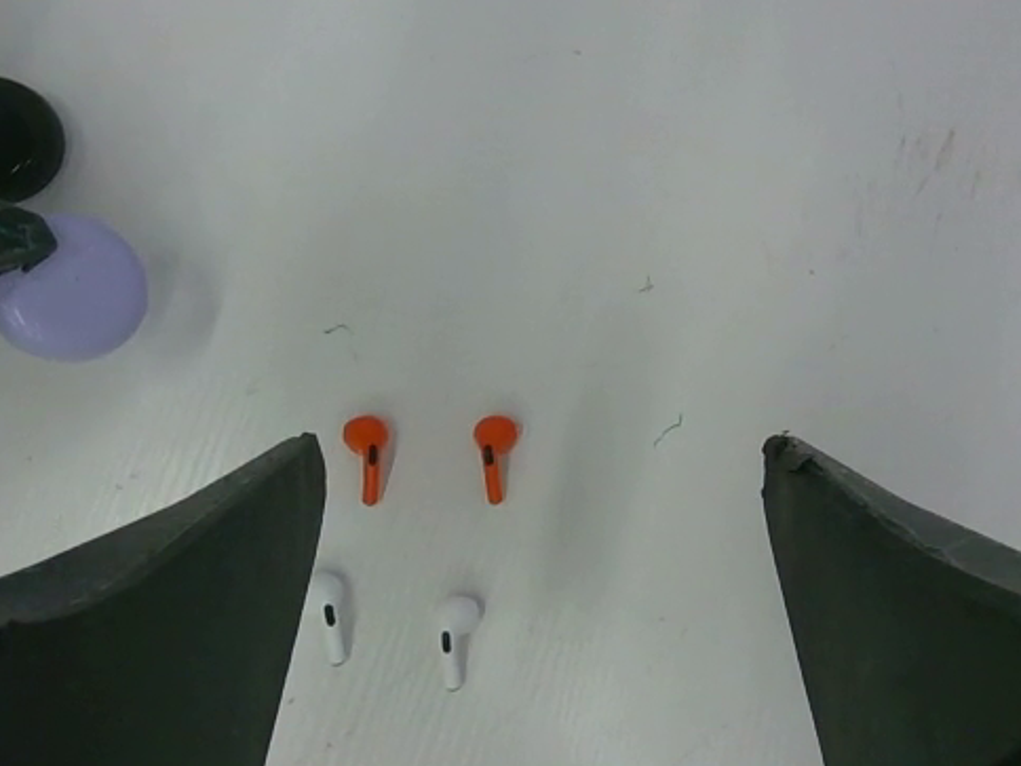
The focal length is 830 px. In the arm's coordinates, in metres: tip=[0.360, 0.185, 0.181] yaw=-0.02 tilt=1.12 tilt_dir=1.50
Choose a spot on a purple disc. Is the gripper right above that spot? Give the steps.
Purple disc: pixel (76, 304)
Spot straight below the gripper: (503, 502)
Offset right in the picture ≈ -0.138 m
Offset up in the picture ≈ 0.058 m
Picture right, in the arm's axes = (cos(yaw), sin(yaw)) = (cos(-0.02), sin(-0.02)) = (1.000, -0.020)
Picture up, in the arm's axes = (-sin(yaw), cos(yaw)) = (0.020, 1.000)
Move = offset right × picture right + offset up × picture up = -0.138 × (1.000, -0.020) + 0.058 × (0.020, 1.000) = (-0.137, 0.061) m
New position = tip + move = (0.360, 0.185) + (-0.137, 0.061) = (0.223, 0.246) m
Length of the move = √((-0.137)² + 0.061²) = 0.150 m
Lined up (within 0.02 m)? 0.150 ≥ 0.02, so no
